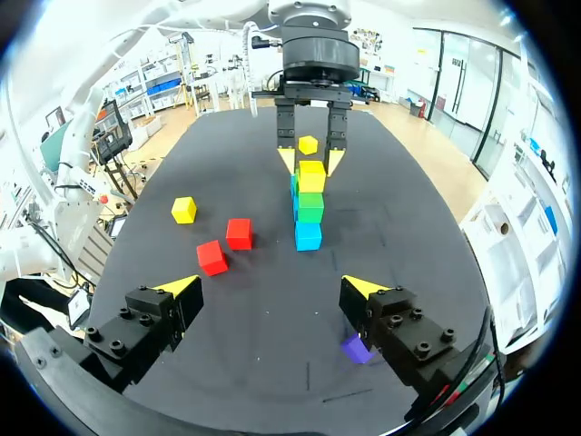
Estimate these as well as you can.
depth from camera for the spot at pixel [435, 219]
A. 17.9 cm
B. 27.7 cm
B.
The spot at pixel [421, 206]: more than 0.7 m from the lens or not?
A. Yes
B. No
B.
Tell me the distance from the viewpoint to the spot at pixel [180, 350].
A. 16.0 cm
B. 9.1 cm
A.
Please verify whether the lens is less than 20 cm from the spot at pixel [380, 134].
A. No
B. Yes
A.
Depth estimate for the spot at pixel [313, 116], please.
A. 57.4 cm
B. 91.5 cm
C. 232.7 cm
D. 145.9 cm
A.
